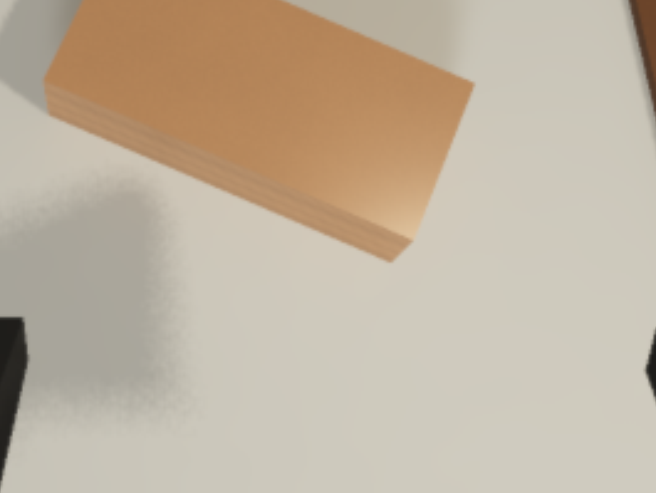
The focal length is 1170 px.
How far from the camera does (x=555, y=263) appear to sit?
0.704 ft

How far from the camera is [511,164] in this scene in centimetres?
21.8

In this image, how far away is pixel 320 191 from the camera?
19.3 centimetres

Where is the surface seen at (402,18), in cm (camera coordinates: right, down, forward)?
(1.4, -4.3, 22.1)

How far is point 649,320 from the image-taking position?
215 millimetres

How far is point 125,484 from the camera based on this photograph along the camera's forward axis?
0.19 metres

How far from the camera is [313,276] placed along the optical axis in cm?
20.6

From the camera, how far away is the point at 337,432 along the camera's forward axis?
0.656ft

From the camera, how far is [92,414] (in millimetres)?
193

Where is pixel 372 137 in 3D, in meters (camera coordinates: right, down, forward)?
(0.007, -0.018, 0.197)
